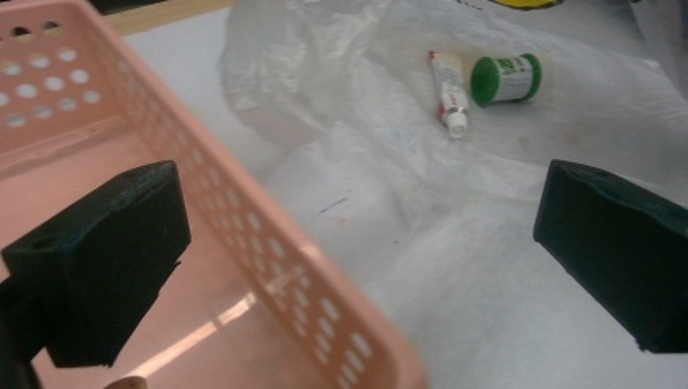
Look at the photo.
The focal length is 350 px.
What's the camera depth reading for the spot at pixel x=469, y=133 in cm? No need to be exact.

28

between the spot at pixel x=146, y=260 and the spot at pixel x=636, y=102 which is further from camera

spot at pixel x=636, y=102

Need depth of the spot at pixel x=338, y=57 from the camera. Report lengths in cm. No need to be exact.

33

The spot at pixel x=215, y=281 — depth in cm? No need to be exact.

19

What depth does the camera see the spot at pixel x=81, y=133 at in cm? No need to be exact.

25

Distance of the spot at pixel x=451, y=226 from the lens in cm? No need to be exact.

23

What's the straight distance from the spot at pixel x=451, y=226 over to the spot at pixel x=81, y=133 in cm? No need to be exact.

27

